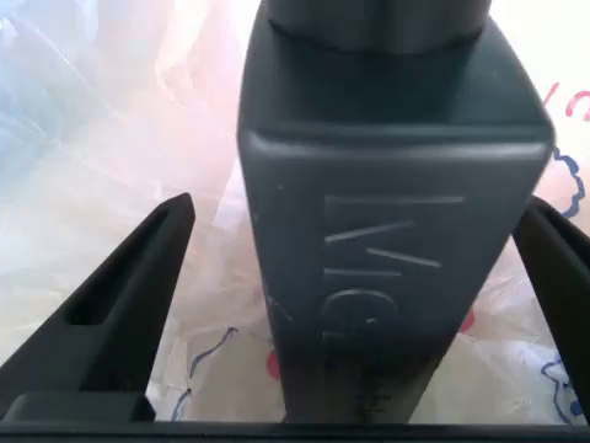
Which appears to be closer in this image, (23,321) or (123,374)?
(123,374)

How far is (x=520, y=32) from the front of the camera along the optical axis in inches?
5.30

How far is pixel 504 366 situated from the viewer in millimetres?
113

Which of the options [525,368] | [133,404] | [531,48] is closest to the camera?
[133,404]

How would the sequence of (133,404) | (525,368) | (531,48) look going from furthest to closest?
(531,48)
(525,368)
(133,404)

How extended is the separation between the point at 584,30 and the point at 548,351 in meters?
0.106

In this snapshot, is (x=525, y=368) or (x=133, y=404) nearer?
(x=133, y=404)

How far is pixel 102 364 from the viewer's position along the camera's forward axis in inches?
2.75

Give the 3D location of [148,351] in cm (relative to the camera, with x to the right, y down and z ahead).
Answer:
(-3.1, 2.8, 8.8)

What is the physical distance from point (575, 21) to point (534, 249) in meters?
0.085

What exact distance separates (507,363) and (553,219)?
1.78 inches

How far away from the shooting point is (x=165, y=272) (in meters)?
0.099

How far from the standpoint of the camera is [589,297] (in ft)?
0.257

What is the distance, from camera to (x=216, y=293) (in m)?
0.137

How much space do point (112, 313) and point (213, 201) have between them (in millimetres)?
90

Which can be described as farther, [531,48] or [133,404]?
[531,48]

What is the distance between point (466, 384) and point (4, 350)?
0.509 feet

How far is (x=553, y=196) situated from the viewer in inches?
5.81

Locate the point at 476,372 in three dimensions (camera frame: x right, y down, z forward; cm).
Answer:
(5.3, 4.4, 11.4)

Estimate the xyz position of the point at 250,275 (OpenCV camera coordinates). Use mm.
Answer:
(-15, 19, 141)

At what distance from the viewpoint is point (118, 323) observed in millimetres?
76

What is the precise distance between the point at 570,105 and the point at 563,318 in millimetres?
94

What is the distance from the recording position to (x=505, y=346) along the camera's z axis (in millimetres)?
117
